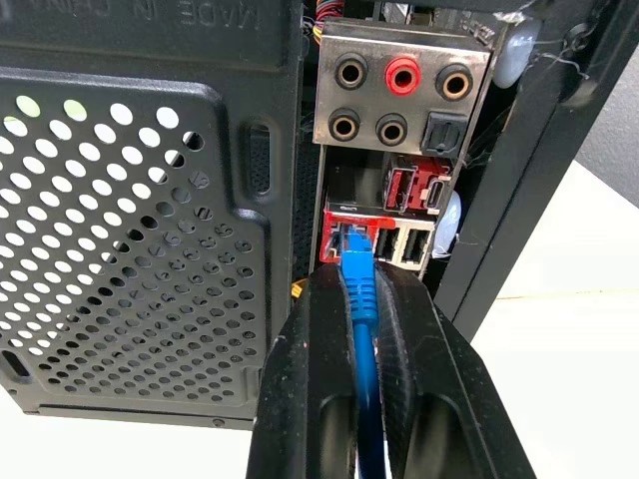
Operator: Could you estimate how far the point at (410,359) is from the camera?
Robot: Around 6.0 cm.
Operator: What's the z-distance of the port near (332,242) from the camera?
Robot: Around 11.7 cm.
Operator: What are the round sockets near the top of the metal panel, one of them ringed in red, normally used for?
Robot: Connecting audio devices
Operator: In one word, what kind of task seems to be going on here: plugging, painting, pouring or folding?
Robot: Plugging
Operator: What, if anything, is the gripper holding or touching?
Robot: It is holding a blue cable by its connector end.
